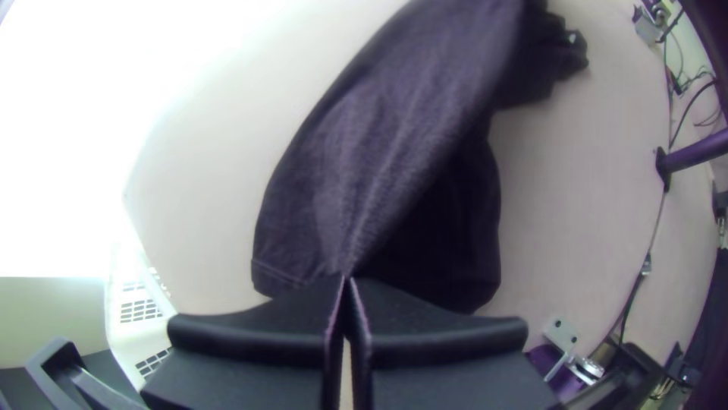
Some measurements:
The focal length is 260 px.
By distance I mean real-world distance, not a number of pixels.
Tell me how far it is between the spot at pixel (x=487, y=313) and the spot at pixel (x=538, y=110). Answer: 22.5 cm
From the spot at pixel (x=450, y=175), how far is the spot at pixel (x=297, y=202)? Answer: 14.6 cm
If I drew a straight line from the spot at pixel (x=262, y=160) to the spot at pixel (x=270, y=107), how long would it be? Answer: 7.0 cm
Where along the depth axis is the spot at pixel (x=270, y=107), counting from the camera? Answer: 29.9 cm
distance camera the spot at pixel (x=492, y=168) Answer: 21.5 cm
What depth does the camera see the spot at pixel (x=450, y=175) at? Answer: 21.6 cm
